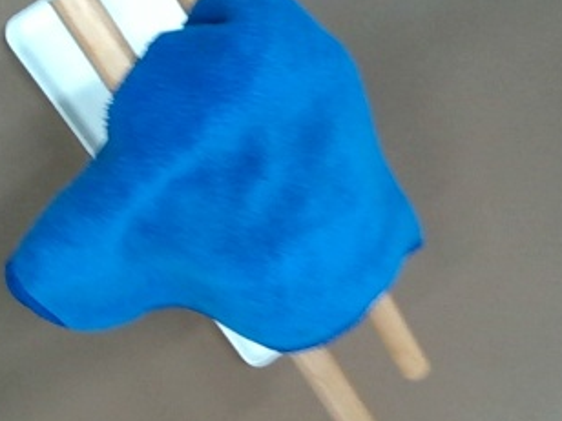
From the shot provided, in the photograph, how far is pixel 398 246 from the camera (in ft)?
1.088

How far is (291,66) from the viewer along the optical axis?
0.255 meters

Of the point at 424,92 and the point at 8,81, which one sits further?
the point at 424,92

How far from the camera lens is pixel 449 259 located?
1.507 ft

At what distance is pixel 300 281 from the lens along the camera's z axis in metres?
0.277

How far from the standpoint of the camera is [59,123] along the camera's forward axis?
14.41 inches

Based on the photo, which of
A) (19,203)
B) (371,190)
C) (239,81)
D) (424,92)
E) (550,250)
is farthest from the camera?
(550,250)

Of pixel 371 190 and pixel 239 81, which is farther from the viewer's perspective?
pixel 371 190

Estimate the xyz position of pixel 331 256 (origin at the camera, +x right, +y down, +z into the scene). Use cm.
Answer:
(2.0, 1.8, 28.5)

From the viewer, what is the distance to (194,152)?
0.784 feet

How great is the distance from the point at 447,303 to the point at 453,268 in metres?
0.024

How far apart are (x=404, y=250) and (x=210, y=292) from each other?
110 mm

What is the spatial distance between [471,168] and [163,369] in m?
0.227

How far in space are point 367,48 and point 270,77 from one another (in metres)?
0.174

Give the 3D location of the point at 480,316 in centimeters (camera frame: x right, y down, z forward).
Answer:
(13.5, 7.2, 47.9)

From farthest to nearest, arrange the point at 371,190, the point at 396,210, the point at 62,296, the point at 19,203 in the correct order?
the point at 19,203 > the point at 396,210 > the point at 371,190 > the point at 62,296

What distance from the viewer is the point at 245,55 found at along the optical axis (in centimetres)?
23.9

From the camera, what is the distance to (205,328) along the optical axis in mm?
422

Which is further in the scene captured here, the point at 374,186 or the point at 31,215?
the point at 31,215

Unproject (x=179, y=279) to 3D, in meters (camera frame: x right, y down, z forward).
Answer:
(-0.039, 0.027, 0.274)

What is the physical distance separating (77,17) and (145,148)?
48 millimetres

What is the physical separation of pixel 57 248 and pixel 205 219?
0.056 m

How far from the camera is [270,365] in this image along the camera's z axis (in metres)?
0.441
